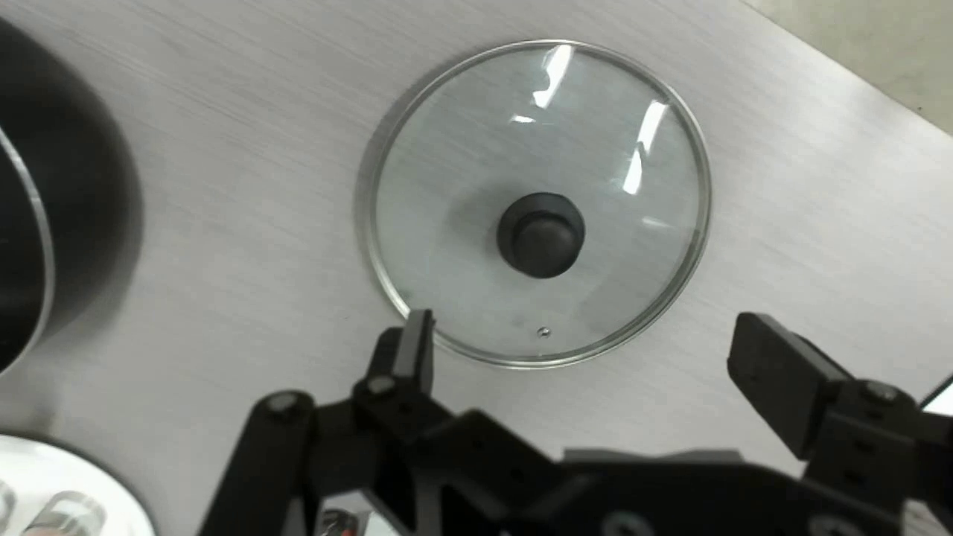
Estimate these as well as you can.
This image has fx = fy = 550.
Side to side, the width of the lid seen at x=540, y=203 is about 246 millimeters.
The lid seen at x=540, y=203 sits 370 millimeters from the camera.
